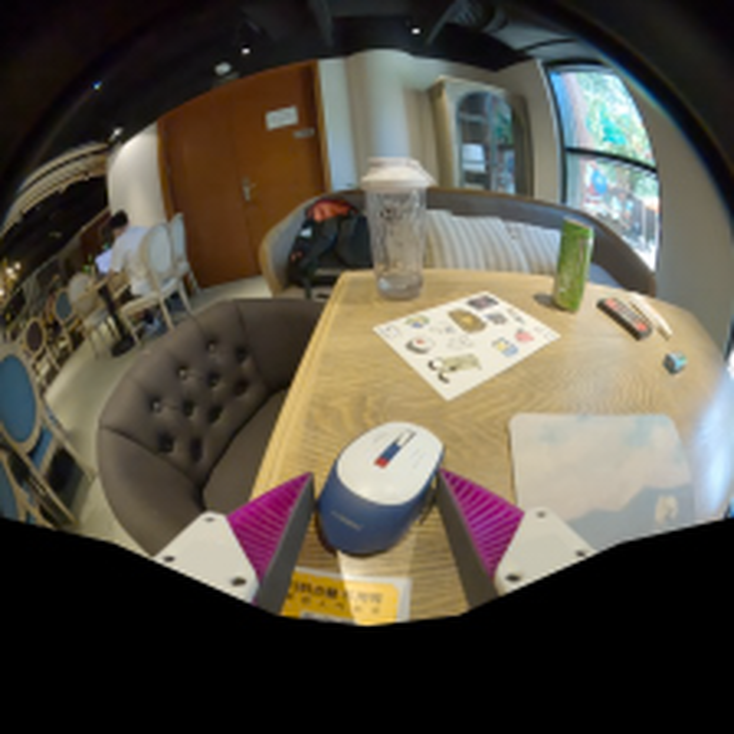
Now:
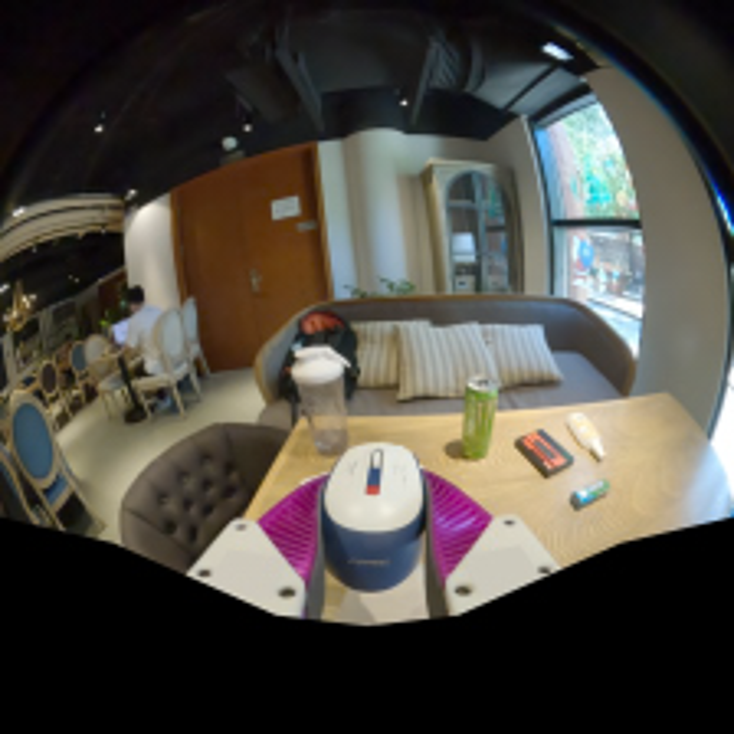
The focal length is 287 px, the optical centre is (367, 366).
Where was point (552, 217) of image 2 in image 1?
[565, 144]
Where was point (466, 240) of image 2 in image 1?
[476, 151]
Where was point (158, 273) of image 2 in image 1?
[143, 199]
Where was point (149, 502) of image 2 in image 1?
[136, 412]
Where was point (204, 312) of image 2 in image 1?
[192, 228]
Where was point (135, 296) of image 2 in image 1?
[119, 221]
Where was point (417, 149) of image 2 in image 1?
[425, 68]
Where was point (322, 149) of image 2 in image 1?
[323, 65]
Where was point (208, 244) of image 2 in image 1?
[196, 160]
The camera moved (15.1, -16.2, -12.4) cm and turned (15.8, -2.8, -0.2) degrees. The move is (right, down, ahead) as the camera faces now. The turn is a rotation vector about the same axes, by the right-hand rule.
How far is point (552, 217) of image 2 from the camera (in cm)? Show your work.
Match in image 1: (565, 144)
Lens distortion: too large to triangulate
Depth ≈ 180.2 cm
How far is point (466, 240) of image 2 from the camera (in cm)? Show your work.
Match in image 1: (476, 151)
Lens distortion: too large to triangulate
Depth ≈ 232.2 cm
